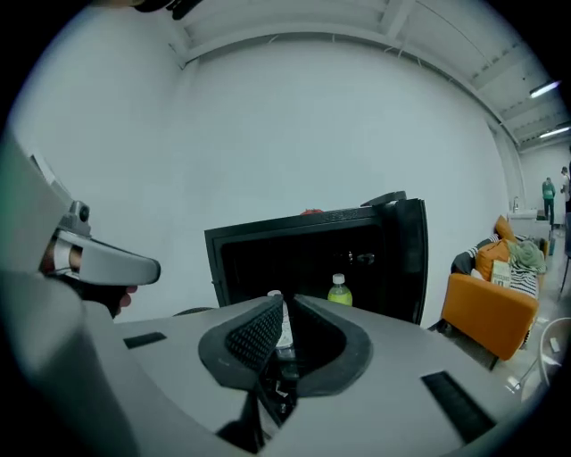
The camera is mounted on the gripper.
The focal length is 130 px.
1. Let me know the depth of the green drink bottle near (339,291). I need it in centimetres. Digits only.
30.3
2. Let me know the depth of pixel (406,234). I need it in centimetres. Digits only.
16.6
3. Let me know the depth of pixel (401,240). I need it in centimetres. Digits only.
17.3
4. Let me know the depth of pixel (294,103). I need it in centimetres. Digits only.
62.5
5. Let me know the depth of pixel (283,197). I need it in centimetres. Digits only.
63.2
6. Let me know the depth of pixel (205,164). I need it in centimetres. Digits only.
65.2
